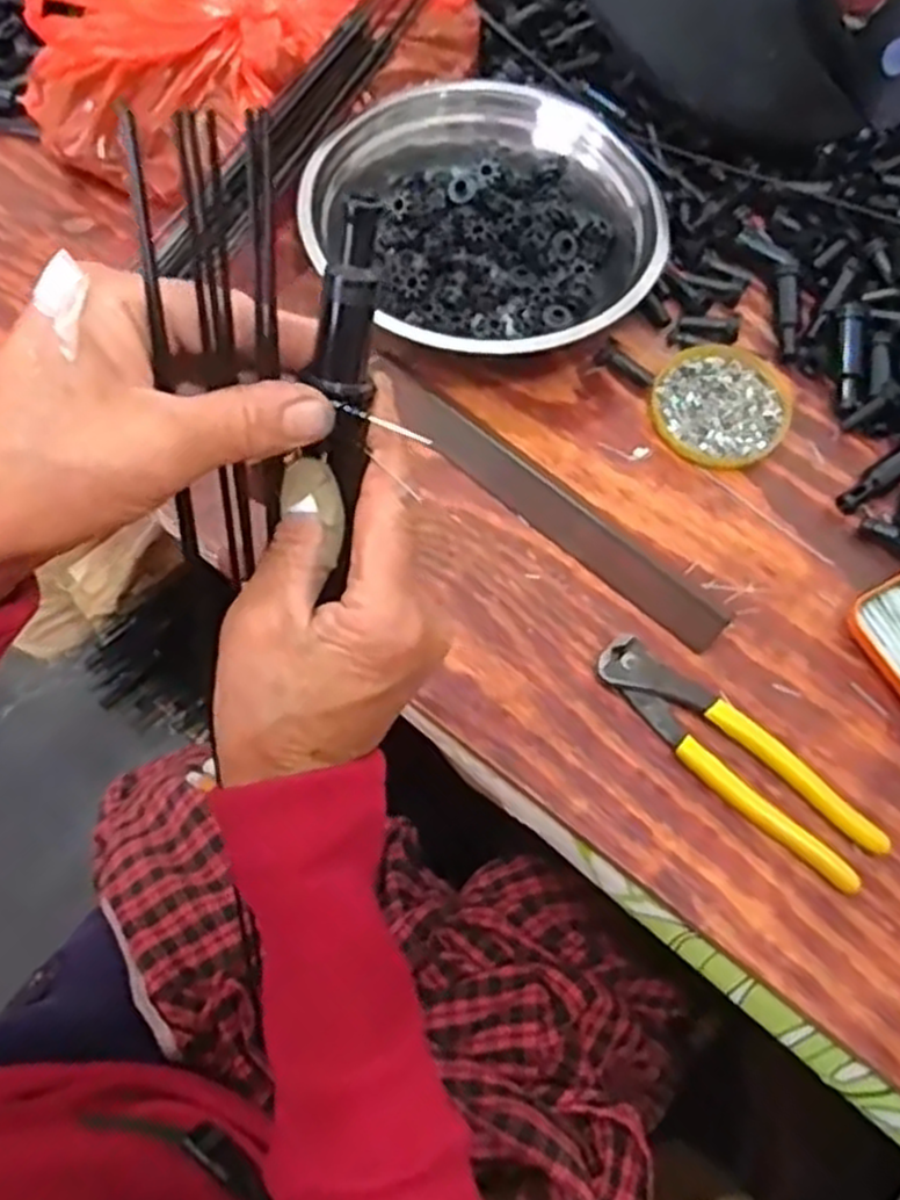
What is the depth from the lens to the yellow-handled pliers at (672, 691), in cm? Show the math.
Opposite edges: (612, 641), (882, 855)
Physical size across the view ≈ 17.8 cm
Size in the image = sqrt((882 - 612)^2 + (855 - 641)^2) = 345 px
Focal length ≈ 900 px
Distance from the camera = focal length * physical size / size in the image = 900 * 17.8 / 345 = 46.4 cm
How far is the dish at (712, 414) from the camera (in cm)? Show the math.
Opposite edges: (648, 407), (792, 407)
Physical size across the view ≈ 9.0 cm
Size in the image = 792 - 648 = 144 px
Distance from the camera = focal length * physical size / size in the image = 900 * 9.0 / 144 = 56.2 cm
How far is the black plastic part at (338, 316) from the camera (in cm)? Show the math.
Opposite edges: (353, 197), (339, 403)
Physical size across the view ≈ 6.7 cm
Size in the image = sqrt((353 - 339)^2 + (403 - 197)^2) = 206 px
Distance from the camera = focal length * physical size / size in the image = 900 * 6.7 / 206 = 29.3 cm
